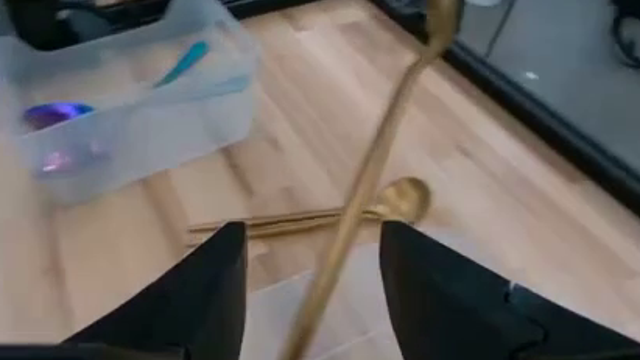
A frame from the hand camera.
### What is the depth value of the spot at pixel (377, 326)? Tell me briefly.
The spot at pixel (377, 326) sits 31.9 centimeters from the camera.

### Which has more distance from the camera: the spot at pixel (489, 236) or the spot at pixel (447, 348)? Use a full sentence.
Of the pair the spot at pixel (447, 348) and the spot at pixel (489, 236), the one farther out is the spot at pixel (489, 236).

### depth of the spot at pixel (137, 208)
Use a full sentence.
Looking through the camera, the spot at pixel (137, 208) is about 37.4 centimeters away.

### How far from the spot at pixel (447, 348) is the spot at pixel (531, 58)? Use a full sentence.
Measured in 3D, the distance from the spot at pixel (531, 58) to the spot at pixel (447, 348) is 219.4 centimeters.

### Does the spot at pixel (530, 184) lie beyond 30 centimeters of the camera?
yes

